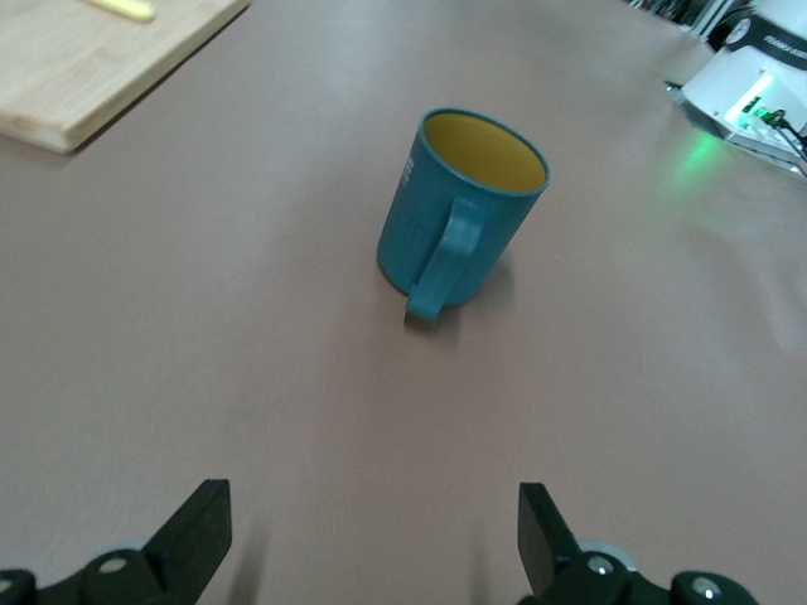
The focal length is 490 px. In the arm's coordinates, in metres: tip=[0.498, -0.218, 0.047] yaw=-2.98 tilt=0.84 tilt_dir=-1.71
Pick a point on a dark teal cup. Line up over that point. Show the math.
Dark teal cup: pixel (463, 223)
Spot straight below the gripper: (342, 540)
Offset right in the picture ≈ 0.038 m
Offset up in the picture ≈ 0.135 m
Picture right, in the arm's axes = (cos(yaw), sin(yaw)) = (cos(-2.98), sin(-2.98)) = (-0.987, -0.161)
Picture up, in the arm's axes = (-sin(yaw), cos(yaw)) = (0.161, -0.987)
Move = offset right × picture right + offset up × picture up = 0.038 × (-0.987, -0.161) + 0.135 × (0.161, -0.987) = (-0.016, -0.139) m
Target = tip + move = (0.498, -0.218) + (-0.016, -0.139) = (0.482, -0.357) m
Length of the move = √((-0.016)² + (-0.139)²) = 0.140 m
Lined up to begin with (within 0.02 m)? 0.140 ≥ 0.02, so no
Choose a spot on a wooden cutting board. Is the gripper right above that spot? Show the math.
Wooden cutting board: pixel (88, 64)
Spot straight below the gripper: (342, 540)
Offset right in the picture ≈ -0.202 m
Offset up in the picture ≈ 0.290 m
Picture right, in the arm's axes = (cos(yaw), sin(yaw)) = (cos(-2.98), sin(-2.98)) = (-0.987, -0.161)
Picture up, in the arm's axes = (-sin(yaw), cos(yaw)) = (0.161, -0.987)
Move = offset right × picture right + offset up × picture up = -0.202 × (-0.987, -0.161) + 0.290 × (0.161, -0.987) = (0.246, -0.254) m
Target = tip + move = (0.498, -0.218) + (0.246, -0.254) = (0.744, -0.472) m
Length of the move = √(0.246² + (-0.254)²) = 0.354 m
Lined up (within 0.02 m)? 0.354 ≥ 0.02, so no
